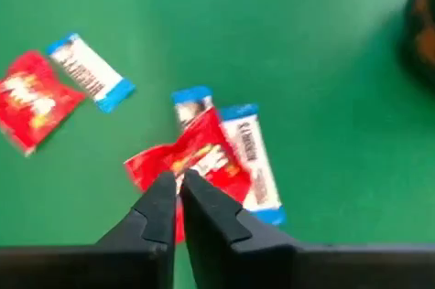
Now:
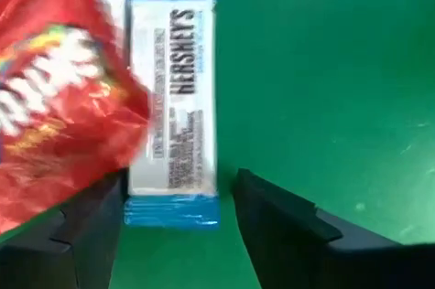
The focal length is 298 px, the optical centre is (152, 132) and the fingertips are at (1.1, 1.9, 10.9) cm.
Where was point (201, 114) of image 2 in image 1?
[261, 170]
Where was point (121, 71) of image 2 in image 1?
[235, 161]
